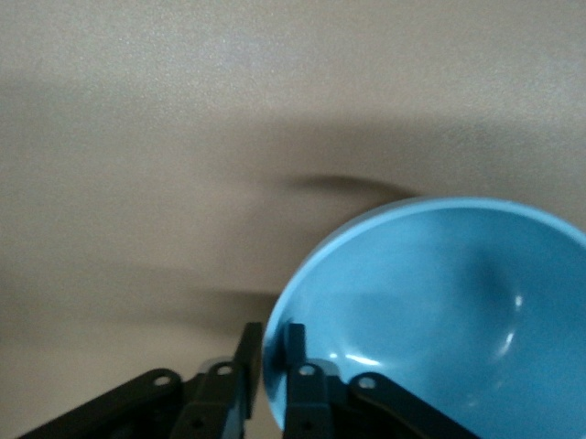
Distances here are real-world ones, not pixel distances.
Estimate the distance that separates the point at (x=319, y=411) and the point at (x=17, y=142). 17.7 cm
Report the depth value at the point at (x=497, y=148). 15.9 cm
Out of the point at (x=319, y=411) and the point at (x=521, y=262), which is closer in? The point at (x=319, y=411)
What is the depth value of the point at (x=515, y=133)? 15.7 cm
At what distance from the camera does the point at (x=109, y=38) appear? 15.0 cm
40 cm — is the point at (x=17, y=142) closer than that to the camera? Yes
